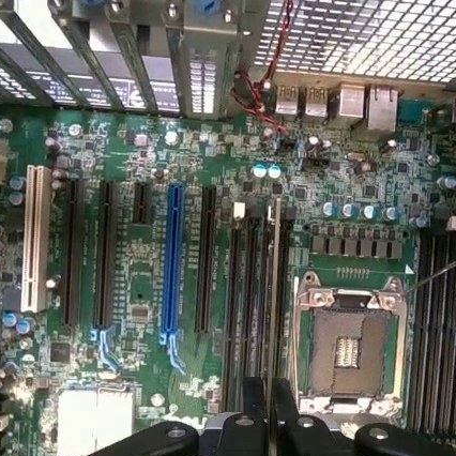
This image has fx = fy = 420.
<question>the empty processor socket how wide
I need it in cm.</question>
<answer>4.7 cm</answer>
